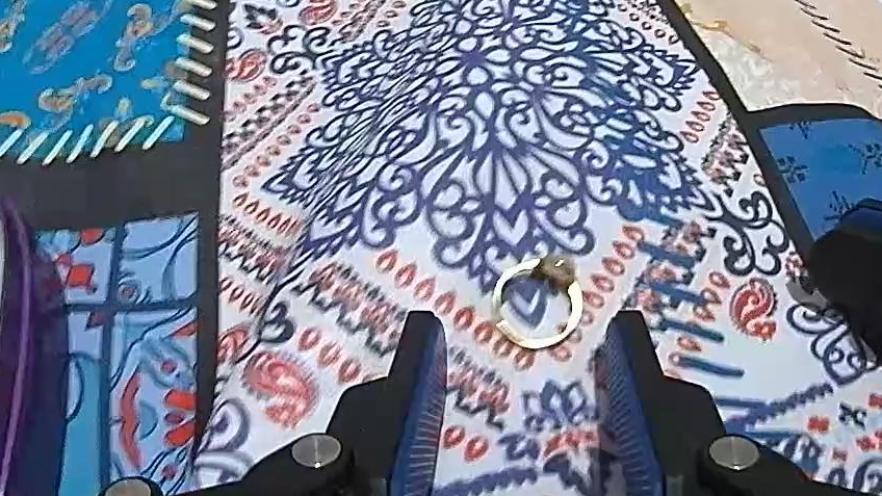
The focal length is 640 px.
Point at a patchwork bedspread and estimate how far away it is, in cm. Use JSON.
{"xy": [315, 15], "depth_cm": 23.3}
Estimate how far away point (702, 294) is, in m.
0.14
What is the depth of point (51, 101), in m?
0.18
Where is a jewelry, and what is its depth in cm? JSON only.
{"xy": [558, 272], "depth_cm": 14.0}
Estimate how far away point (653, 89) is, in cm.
18.7
